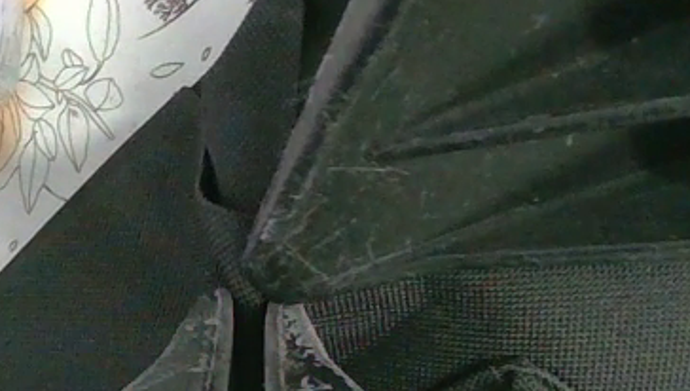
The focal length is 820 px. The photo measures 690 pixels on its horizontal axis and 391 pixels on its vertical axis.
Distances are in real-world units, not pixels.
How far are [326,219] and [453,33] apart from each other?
3.4cm

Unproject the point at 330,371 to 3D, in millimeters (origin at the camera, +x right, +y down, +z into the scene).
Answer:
(-2, 22, 102)

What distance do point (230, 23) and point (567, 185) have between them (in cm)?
12.8

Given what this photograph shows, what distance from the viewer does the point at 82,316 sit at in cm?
16.2

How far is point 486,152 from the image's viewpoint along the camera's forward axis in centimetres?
11.0

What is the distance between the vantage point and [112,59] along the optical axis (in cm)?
21.2

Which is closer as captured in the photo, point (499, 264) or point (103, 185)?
point (499, 264)

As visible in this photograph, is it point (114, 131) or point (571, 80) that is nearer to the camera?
point (571, 80)

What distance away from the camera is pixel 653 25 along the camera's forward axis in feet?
0.32

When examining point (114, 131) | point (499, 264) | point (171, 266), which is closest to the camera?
point (499, 264)

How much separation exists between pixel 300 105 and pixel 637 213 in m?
0.06

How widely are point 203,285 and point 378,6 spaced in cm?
8.3

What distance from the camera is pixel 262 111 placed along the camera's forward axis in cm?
14.4

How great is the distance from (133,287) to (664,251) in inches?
3.92

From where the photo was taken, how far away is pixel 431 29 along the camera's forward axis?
3.75 inches

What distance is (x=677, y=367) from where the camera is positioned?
0.588 feet

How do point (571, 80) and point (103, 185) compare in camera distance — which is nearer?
point (571, 80)

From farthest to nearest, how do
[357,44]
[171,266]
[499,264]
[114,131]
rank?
[114,131] → [171,266] → [499,264] → [357,44]

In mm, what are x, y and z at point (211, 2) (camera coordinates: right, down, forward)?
(-36, -51, 215)

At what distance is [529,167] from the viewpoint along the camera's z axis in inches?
4.41

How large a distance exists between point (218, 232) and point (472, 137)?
0.06m

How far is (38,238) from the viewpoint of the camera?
0.564 feet

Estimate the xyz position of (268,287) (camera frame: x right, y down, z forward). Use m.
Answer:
(-0.012, 0.014, 0.125)
